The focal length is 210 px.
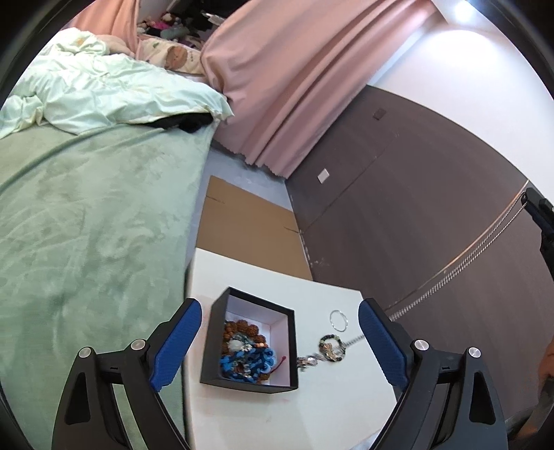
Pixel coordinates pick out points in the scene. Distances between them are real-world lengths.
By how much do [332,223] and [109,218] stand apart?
1135mm

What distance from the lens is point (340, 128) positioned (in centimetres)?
142.7

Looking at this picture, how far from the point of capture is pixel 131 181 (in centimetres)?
31.9

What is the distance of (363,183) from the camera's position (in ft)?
3.65

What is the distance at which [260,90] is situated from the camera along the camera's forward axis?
1.20 meters

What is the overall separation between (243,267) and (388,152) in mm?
1070

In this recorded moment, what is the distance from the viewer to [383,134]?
3.471ft

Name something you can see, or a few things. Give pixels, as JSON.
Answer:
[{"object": "bed", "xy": [87, 225]}, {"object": "thin ring", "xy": [338, 321]}, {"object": "beaded bracelet", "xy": [331, 342]}, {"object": "black box", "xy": [249, 342]}, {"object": "silver chain necklace", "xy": [472, 256]}]

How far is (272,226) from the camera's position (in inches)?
52.37

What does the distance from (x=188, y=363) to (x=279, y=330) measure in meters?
0.14

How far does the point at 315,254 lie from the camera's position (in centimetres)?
127.2

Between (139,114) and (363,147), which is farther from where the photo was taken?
(363,147)

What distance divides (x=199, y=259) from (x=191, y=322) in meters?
0.24

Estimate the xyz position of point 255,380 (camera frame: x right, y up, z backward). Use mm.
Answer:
(-27, -160, -206)

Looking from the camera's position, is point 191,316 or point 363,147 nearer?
point 191,316

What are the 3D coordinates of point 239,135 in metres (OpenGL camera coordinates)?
(-0.302, 0.799, -1.467)

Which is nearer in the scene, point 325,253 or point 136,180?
point 136,180

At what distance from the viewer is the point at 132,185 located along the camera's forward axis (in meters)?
0.32
